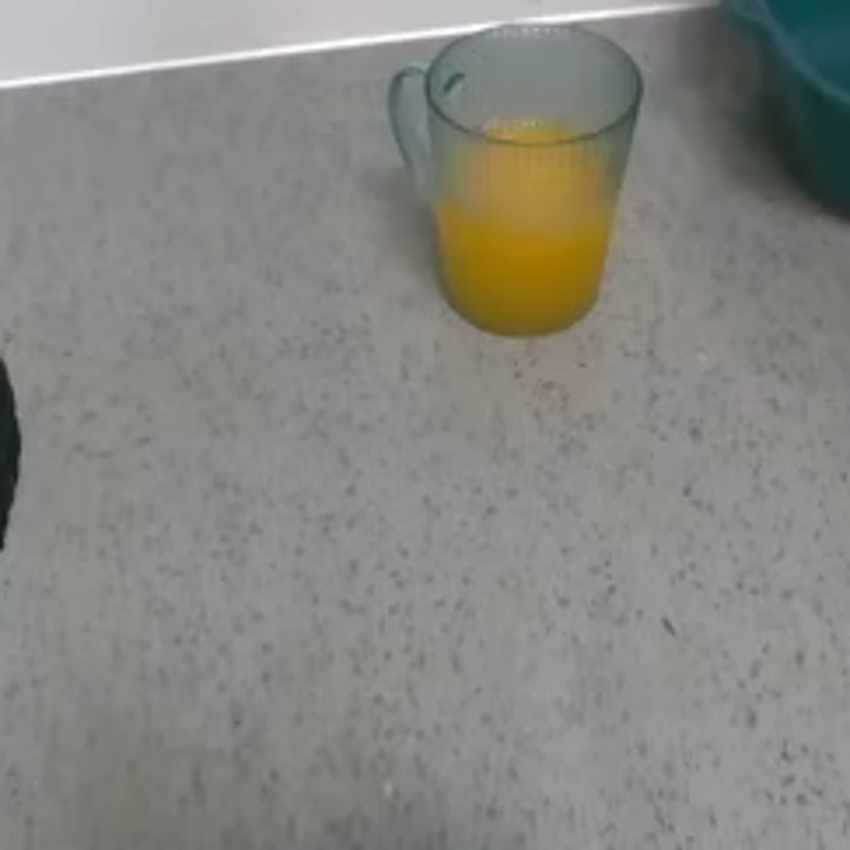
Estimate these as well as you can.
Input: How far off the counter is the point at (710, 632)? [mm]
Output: ~0 mm
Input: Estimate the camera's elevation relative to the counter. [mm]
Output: ~363 mm
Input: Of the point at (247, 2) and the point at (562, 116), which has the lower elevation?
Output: the point at (247, 2)
